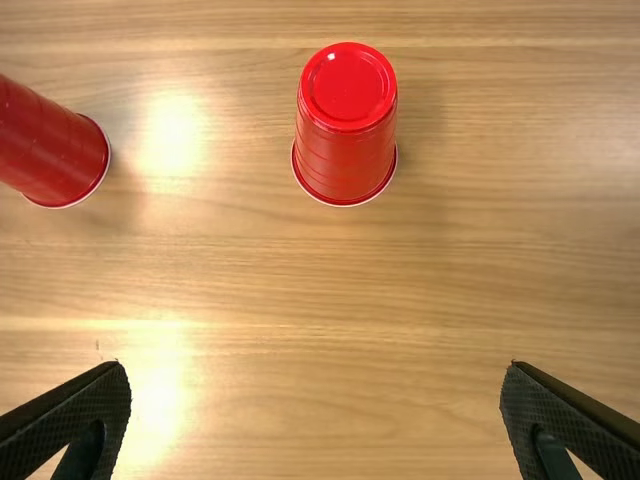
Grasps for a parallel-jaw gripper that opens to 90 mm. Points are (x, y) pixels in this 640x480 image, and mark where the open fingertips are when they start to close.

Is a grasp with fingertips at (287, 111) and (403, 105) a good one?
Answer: Yes

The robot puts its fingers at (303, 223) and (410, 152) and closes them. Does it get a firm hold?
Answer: No

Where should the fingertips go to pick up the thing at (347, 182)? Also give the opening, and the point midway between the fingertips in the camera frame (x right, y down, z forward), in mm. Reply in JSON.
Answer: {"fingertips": [[284, 122], [407, 125]], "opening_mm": 86, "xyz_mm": [22, -83, 272]}

